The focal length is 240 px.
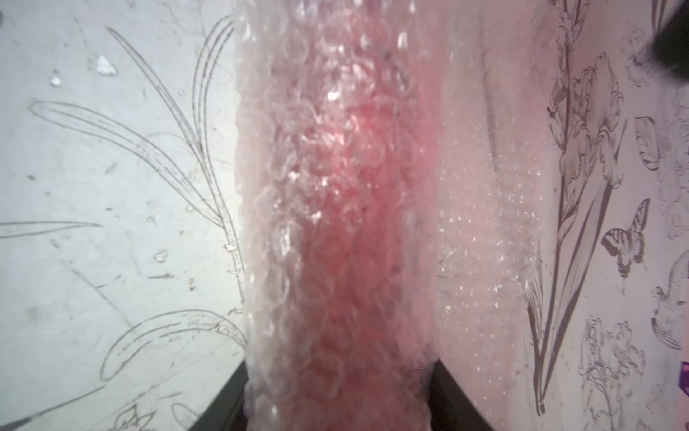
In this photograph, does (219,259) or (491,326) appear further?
(491,326)

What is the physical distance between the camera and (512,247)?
0.17 meters

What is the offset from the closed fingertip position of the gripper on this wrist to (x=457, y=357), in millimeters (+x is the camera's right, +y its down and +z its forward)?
(73, 34, 56)

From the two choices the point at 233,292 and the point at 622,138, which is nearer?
the point at 233,292

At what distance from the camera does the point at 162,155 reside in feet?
0.30

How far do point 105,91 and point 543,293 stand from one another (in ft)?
0.90

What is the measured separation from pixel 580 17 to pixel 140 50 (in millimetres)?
296

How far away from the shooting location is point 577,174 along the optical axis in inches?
7.71

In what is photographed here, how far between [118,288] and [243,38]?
0.10m

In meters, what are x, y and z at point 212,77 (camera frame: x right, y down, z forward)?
(-0.050, -0.050, 0.096)

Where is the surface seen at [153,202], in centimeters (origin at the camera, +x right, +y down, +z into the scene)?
(-7.0, -0.3, 9.0)

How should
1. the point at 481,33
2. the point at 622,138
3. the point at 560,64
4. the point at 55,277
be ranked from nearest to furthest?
the point at 55,277 → the point at 481,33 → the point at 560,64 → the point at 622,138

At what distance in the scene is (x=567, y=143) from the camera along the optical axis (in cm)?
18.9

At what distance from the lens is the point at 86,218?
8.3 cm

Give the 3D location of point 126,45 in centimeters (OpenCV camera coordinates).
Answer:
(-7.6, -5.5, 8.6)

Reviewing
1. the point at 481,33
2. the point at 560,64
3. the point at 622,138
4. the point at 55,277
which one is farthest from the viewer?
the point at 622,138

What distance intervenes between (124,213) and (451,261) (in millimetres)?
160

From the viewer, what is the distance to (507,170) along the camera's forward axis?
6.45 inches

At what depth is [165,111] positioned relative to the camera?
91mm

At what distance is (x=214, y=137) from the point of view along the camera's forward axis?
0.319 feet

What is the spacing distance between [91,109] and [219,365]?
0.10 m

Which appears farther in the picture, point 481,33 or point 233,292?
point 481,33

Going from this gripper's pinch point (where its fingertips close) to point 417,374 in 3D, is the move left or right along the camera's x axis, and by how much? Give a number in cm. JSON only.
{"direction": "right", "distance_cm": 2.4}

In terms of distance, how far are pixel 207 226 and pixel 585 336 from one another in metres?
0.30

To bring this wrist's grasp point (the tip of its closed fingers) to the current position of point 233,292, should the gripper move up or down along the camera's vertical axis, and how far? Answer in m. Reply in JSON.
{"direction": "up", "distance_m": 0.019}

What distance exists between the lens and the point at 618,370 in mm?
233

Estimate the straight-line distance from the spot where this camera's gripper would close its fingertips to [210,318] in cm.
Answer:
5.4
